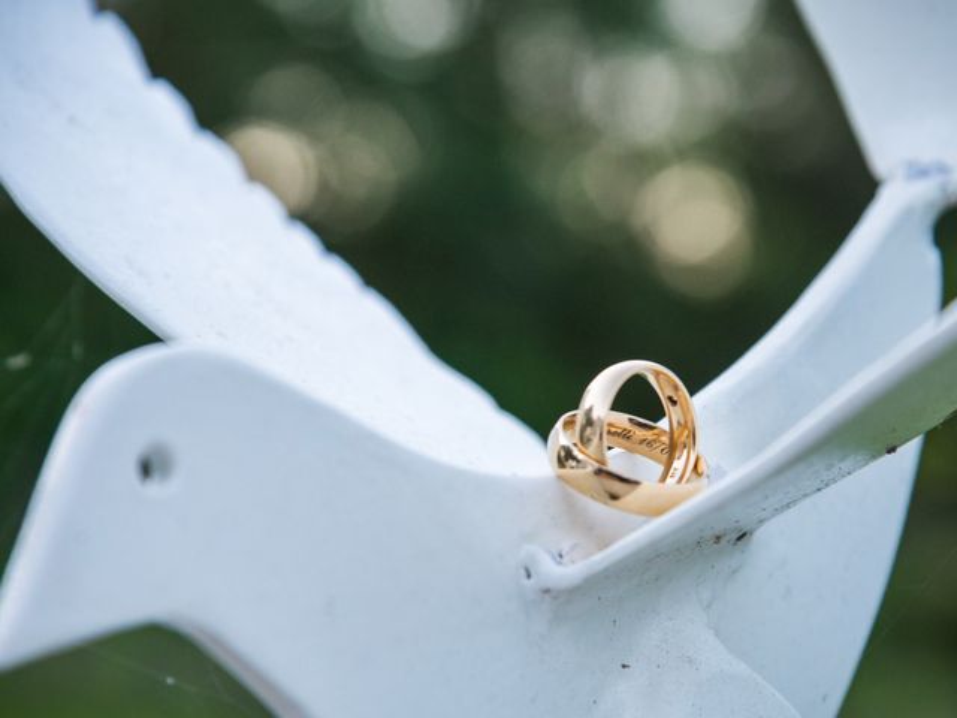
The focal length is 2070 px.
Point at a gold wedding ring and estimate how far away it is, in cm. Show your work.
Position in the image: (630, 437)
Edge pixels: (557, 424), (706, 464)
Size in pixels = √((706 - 557)² + (464 - 424)²) = 154 px
Real size ≈ 2.2 cm
Distance from the camera = focal length × real size / size in pixels = 2070 × 2.2 / 154 = 29.6 cm
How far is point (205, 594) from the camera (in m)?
0.24
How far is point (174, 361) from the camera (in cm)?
23.8
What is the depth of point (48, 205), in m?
0.31
